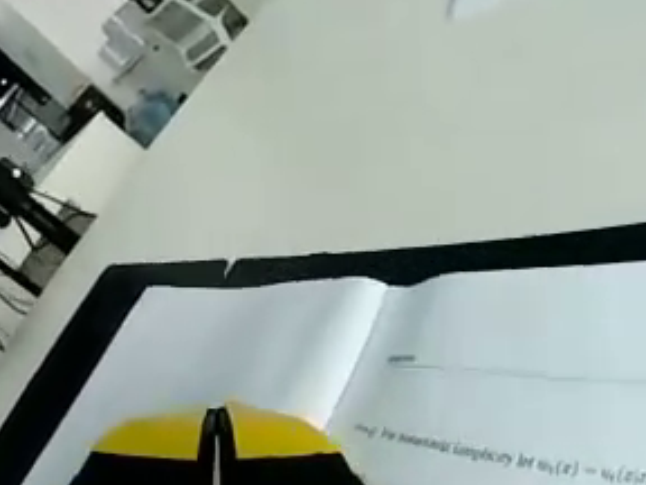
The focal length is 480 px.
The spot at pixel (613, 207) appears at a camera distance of 10.8 cm.
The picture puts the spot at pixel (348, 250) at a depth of 17.4 cm.
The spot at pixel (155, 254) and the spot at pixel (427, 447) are 25.2 cm apart.
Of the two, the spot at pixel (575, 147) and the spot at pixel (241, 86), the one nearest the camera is the spot at pixel (575, 147).
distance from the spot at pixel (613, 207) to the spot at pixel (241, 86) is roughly 40.0 cm
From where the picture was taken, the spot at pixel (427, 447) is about 8.9 cm away.
